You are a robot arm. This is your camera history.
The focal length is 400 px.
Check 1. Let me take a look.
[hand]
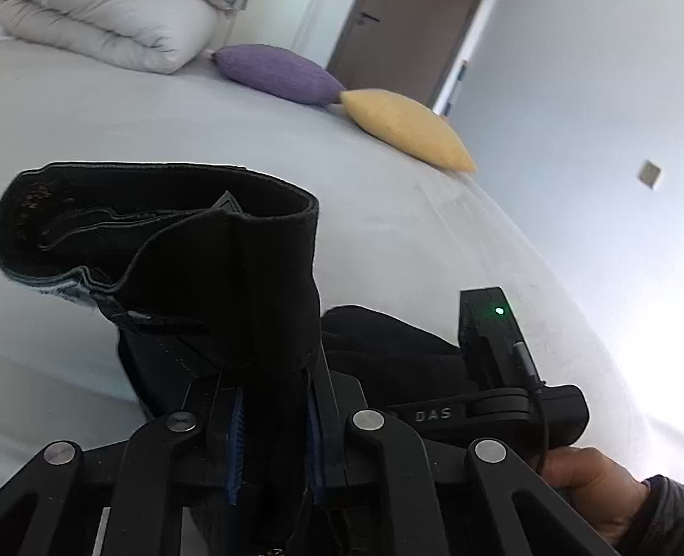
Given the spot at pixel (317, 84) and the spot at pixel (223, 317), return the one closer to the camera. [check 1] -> spot at pixel (223, 317)
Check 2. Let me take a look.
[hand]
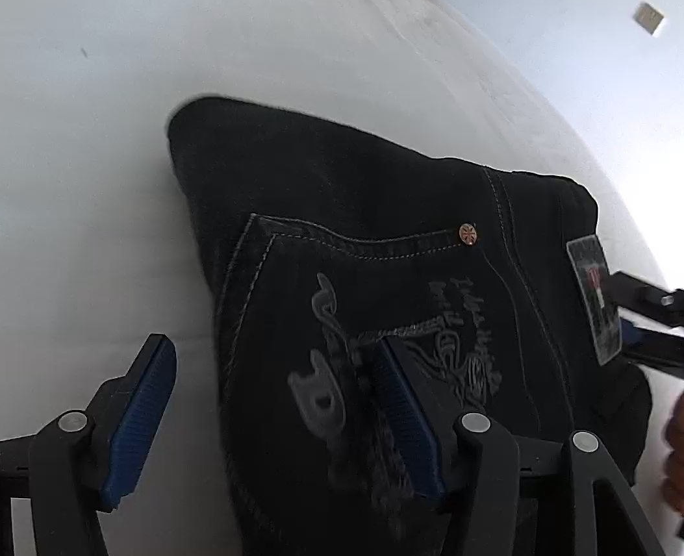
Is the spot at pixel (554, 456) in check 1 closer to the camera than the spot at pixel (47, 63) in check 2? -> No
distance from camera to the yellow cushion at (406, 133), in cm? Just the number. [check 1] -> 117.7
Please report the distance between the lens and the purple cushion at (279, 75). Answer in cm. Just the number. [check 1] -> 114.3
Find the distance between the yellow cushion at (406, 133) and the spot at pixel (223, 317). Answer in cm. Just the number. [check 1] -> 119.8
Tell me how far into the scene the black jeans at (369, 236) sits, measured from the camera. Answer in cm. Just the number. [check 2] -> 15.6
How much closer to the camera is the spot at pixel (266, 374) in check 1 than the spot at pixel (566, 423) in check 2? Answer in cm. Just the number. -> 6.9
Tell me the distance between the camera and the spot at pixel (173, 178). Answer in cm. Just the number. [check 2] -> 17.3
